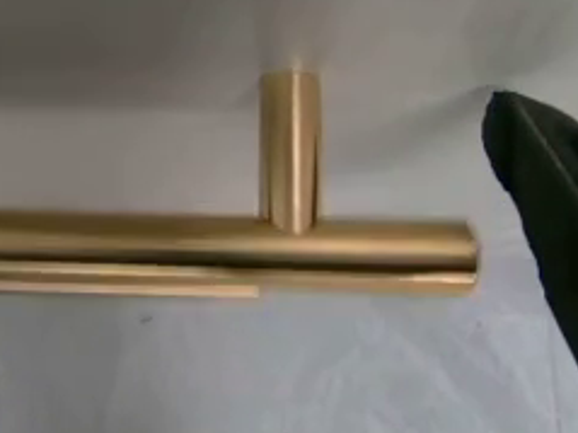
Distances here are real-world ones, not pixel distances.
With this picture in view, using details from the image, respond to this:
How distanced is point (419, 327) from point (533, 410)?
0.290 ft

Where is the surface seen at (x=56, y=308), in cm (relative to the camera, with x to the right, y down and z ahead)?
(-15.7, 6.3, 52.3)

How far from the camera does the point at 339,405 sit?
0.55 meters

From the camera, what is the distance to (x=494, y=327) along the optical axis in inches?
22.65

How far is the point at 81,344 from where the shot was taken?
1.714ft

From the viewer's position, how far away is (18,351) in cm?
51.5

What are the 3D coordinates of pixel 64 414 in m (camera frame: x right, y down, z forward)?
(-0.148, 0.131, 0.515)

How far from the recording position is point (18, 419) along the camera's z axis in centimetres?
51.0

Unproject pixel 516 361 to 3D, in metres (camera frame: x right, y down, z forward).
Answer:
(0.146, 0.095, 0.575)

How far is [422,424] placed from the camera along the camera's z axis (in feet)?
1.83

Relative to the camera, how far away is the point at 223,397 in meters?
0.54

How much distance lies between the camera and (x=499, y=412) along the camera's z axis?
56.7 cm

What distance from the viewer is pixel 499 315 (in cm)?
57.7

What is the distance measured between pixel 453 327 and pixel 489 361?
31 mm

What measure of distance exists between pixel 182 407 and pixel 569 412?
0.834ft
